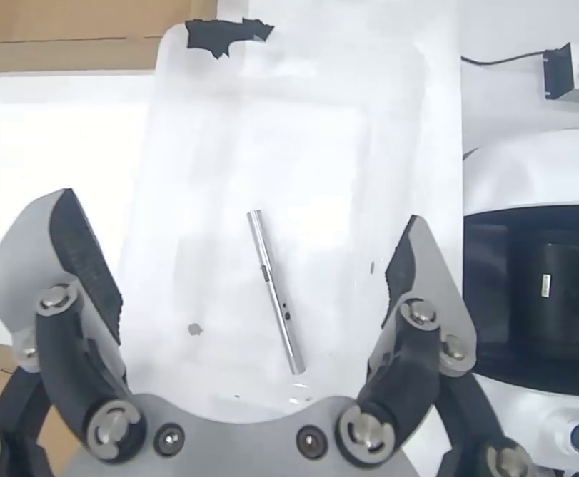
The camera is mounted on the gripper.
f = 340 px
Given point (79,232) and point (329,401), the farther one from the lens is point (79,232).
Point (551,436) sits 23.2 inches from the camera.
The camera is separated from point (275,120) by 13.2 inches.
